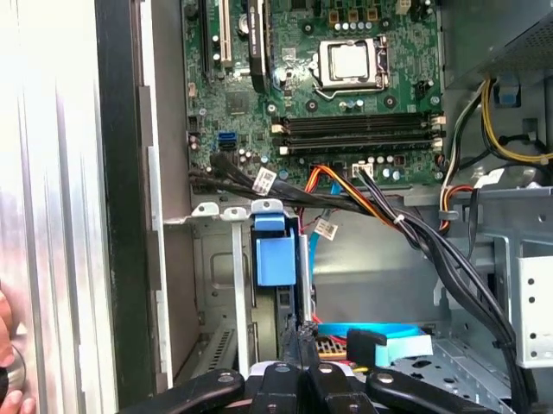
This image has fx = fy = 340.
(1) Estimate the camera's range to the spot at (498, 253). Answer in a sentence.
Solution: It's 0.326 meters away.
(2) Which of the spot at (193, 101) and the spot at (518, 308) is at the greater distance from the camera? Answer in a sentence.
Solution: That's the spot at (193, 101).
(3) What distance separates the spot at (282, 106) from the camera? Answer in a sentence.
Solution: That's 0.329 meters.
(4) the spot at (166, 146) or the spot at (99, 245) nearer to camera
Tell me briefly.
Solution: The spot at (166, 146).
